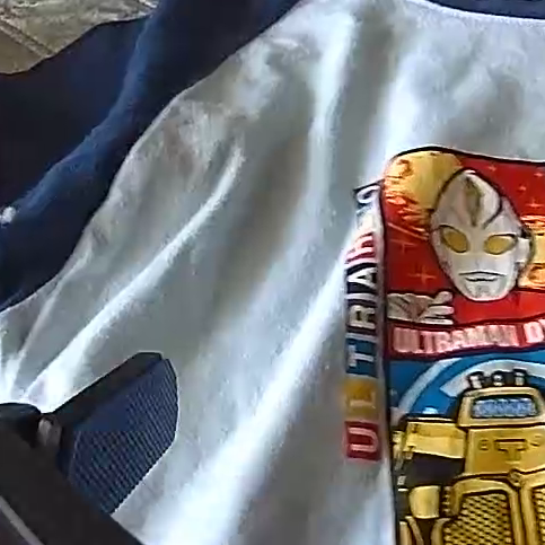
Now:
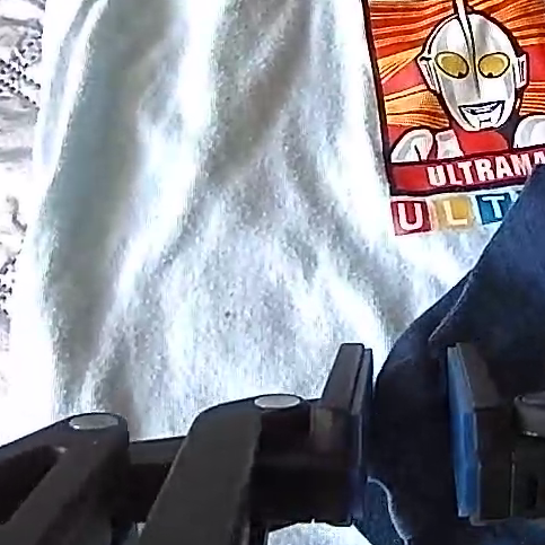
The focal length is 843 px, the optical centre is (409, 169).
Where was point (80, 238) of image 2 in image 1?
out of view
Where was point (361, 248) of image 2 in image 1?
out of view
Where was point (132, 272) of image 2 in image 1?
out of view
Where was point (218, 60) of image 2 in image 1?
out of view
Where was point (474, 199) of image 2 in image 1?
out of view
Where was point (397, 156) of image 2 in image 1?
out of view
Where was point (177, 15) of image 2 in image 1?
out of view
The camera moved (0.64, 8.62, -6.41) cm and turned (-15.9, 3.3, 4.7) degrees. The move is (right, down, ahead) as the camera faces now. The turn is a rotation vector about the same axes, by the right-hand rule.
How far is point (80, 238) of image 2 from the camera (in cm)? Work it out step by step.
Same point in image 1: out of view, so can't triangulate
Estimated depth ~ 17.9 cm
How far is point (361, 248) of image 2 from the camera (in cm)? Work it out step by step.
Same point in image 1: out of view, so can't triangulate
Estimated depth ~ 18.1 cm
